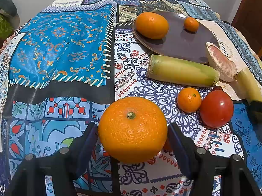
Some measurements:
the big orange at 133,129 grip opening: 5.9 centimetres
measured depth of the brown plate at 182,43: 24.2 centimetres
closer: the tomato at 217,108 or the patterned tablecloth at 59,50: the tomato
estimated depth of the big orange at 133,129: 9.6 centimetres
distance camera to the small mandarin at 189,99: 15.2 centimetres
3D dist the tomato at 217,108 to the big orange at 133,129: 10.3 centimetres
